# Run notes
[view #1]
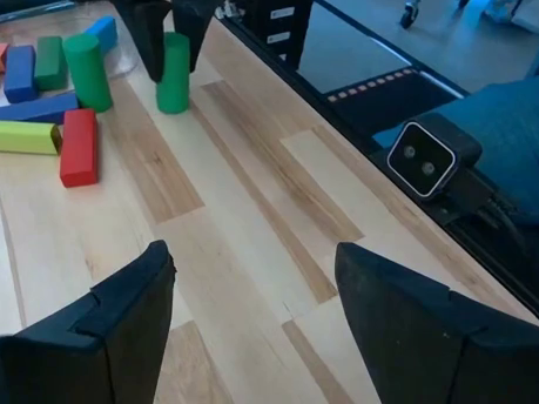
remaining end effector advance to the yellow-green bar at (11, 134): 18.9cm.
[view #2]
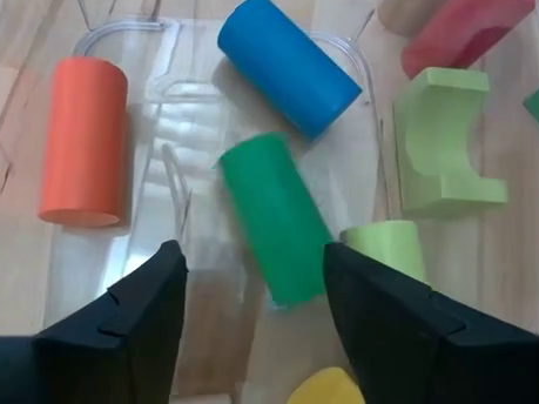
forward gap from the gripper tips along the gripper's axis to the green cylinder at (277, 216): 3.4cm.
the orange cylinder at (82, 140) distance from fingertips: 7.7cm.
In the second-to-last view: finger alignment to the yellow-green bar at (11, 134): Left 17.0cm / up 0.1cm.
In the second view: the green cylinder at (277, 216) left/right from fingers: Right 1.1cm.
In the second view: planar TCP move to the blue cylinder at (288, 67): Right 1.8cm / up 5.2cm.
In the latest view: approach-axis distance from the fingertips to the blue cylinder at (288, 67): 6.8cm.
